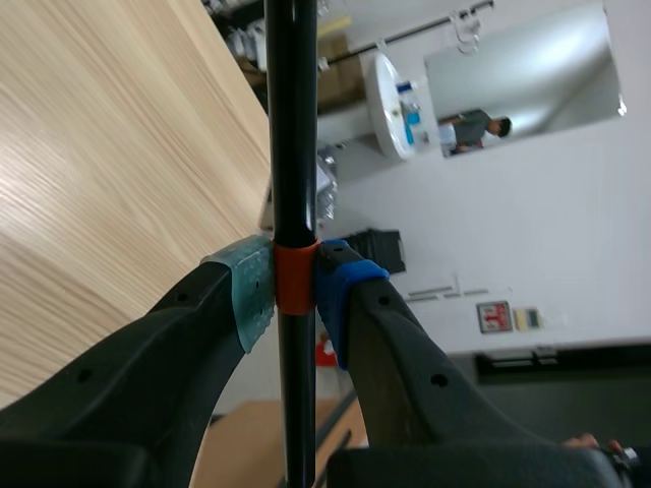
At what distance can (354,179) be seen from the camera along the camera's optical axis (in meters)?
2.50

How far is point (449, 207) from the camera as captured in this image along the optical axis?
7.678 ft

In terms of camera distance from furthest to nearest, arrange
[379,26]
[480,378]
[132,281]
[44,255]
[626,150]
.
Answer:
[480,378] > [379,26] > [626,150] > [132,281] > [44,255]

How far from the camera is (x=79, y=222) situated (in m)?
0.30

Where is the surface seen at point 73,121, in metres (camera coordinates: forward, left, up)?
(0.308, 0.202, 0.094)

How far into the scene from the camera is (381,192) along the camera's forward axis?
2452 mm

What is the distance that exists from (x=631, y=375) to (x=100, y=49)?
183.85 inches

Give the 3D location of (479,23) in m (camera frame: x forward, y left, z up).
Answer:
(2.192, -0.822, 1.214)

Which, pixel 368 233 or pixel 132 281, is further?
pixel 368 233

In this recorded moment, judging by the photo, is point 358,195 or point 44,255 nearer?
point 44,255

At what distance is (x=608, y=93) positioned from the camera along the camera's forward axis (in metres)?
2.04

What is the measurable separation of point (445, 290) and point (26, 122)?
2037mm

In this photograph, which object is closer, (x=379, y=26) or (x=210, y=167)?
(x=210, y=167)

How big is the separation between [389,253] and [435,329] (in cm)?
64.5

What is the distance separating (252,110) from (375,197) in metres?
1.91

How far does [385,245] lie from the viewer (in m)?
2.15

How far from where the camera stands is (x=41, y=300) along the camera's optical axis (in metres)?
0.26

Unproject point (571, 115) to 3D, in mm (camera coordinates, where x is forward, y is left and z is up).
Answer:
(2102, -1277, 676)

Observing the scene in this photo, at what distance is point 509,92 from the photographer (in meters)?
2.19

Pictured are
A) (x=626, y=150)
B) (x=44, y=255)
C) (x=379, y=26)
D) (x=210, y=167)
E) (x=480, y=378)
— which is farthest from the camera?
(x=480, y=378)

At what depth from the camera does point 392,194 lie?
7.988 ft

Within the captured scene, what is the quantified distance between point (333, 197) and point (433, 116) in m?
0.75

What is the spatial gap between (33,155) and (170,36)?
0.24 m
